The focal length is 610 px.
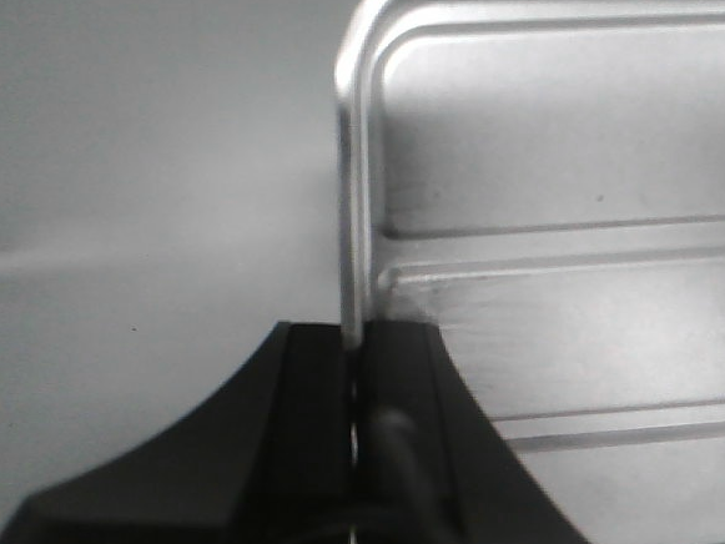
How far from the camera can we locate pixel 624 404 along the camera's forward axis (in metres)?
0.150

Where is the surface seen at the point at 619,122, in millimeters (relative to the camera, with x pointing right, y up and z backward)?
(55, 32, -133)

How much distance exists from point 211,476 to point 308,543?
0.057ft

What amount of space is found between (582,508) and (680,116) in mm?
94

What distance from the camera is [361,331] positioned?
4.43 inches

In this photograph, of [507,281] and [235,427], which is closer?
[235,427]

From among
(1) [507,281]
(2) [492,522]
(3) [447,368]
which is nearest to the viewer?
(2) [492,522]

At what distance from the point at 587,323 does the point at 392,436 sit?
78mm

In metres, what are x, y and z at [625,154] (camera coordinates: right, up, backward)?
(0.057, 0.026, -0.134)

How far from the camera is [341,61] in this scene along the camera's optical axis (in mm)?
110

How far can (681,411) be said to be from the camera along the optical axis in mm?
152

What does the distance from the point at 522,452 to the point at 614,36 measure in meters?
0.095

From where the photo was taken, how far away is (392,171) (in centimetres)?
12.8

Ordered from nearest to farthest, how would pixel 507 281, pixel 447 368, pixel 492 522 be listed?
pixel 492 522, pixel 447 368, pixel 507 281

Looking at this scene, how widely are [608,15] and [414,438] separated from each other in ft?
0.313

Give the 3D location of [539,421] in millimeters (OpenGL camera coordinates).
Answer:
(42, -35, -149)

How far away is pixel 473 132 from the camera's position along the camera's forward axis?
0.422 feet

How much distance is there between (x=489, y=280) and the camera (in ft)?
0.455

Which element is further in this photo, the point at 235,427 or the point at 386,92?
the point at 386,92

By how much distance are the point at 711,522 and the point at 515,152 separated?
0.347ft

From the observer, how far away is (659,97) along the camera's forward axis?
132 millimetres

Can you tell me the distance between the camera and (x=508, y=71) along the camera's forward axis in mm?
126

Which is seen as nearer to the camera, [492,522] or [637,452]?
[492,522]
